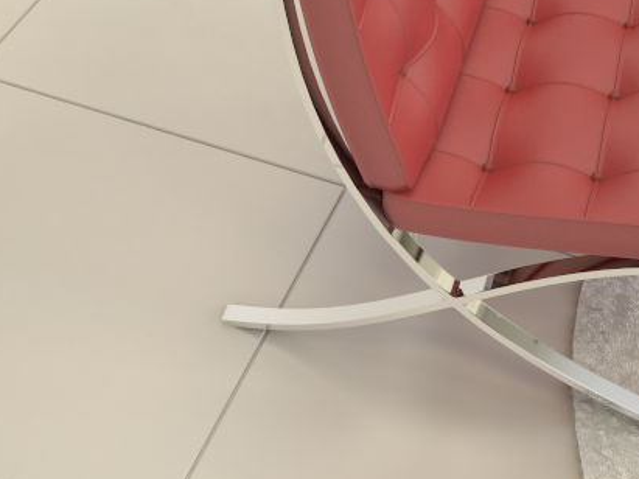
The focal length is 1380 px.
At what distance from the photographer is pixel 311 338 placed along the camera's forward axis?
1984mm

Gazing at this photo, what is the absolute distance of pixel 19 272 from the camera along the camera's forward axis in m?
2.04

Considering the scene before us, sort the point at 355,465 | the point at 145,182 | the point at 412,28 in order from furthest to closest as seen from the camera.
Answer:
the point at 145,182 > the point at 355,465 > the point at 412,28

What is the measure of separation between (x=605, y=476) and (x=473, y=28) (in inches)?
24.2

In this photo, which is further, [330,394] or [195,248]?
[195,248]

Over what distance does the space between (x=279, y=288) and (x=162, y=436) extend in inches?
12.0

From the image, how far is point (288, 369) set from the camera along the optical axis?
1.95 meters

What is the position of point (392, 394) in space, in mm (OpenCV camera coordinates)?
(97, 208, 1924)

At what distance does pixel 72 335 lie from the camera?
1.97m

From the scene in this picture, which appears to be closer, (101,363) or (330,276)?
(101,363)

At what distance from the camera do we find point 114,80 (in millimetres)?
2354

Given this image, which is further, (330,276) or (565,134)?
(330,276)

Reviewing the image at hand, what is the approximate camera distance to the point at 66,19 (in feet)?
8.10

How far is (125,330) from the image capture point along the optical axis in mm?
1978

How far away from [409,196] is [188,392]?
1.42ft

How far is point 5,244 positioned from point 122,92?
0.39 meters

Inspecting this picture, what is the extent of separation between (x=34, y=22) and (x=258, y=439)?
0.99 m

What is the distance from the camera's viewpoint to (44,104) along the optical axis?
2.30 metres

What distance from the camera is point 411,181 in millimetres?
1713

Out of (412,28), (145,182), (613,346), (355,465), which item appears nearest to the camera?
(412,28)

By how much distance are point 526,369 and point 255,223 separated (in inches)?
18.2

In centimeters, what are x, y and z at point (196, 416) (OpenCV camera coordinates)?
(-17, 24, 188)

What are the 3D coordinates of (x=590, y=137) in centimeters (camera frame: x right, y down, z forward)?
(34, -13, 177)
